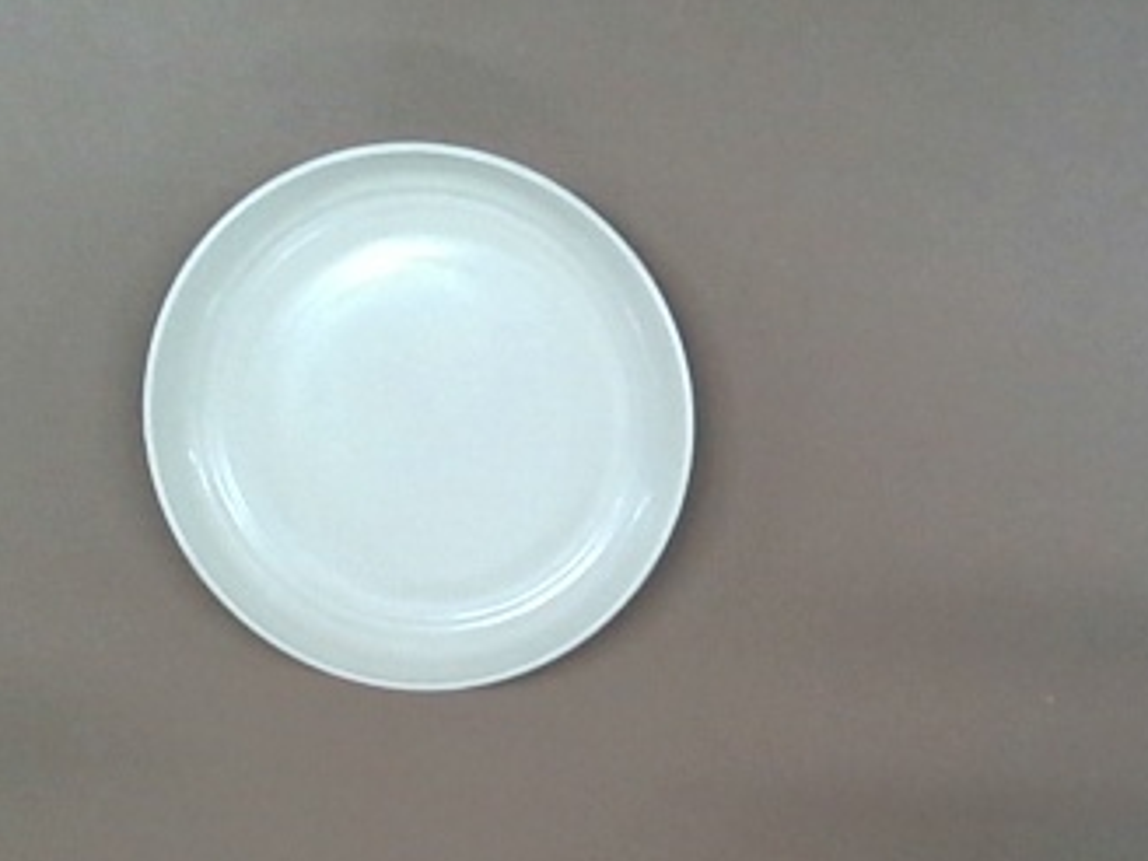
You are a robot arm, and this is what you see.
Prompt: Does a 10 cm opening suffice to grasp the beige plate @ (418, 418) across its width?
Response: no

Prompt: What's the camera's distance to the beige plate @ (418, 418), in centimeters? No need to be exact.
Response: 51 cm

